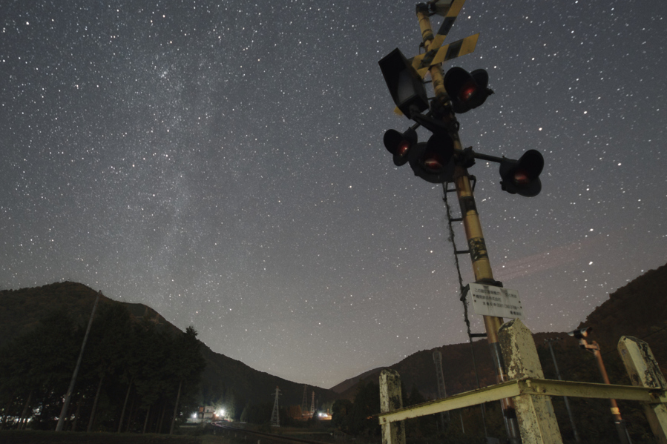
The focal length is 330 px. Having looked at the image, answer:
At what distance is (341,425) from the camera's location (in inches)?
2579

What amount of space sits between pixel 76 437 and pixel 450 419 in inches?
1665

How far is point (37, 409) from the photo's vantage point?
4101 cm

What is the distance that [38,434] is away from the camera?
994 inches

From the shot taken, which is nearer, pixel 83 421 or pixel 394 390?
pixel 394 390

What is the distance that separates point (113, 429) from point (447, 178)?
54.5m

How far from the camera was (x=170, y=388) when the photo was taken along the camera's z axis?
142ft

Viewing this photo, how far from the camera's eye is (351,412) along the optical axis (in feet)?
205

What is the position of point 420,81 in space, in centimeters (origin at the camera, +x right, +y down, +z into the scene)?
(118, -192, 467)

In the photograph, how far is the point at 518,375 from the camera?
2.28 metres

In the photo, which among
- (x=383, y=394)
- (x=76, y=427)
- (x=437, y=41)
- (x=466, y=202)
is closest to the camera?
(x=383, y=394)

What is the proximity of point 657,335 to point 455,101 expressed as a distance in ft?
199

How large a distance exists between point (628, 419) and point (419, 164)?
3804cm

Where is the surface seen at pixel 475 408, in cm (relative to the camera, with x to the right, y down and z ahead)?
(2144, 2823, 5080)

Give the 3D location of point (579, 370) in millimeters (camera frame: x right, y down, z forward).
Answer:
(28542, 17310, 39650)

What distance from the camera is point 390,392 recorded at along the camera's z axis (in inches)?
149

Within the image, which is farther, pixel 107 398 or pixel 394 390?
pixel 107 398

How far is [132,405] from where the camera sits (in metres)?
42.9

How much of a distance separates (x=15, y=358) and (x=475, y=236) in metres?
50.8

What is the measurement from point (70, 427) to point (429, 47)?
55.4 meters

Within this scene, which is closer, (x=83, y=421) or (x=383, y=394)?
(x=383, y=394)

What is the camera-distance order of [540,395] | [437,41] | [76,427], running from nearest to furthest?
1. [540,395]
2. [437,41]
3. [76,427]

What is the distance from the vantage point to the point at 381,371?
370cm
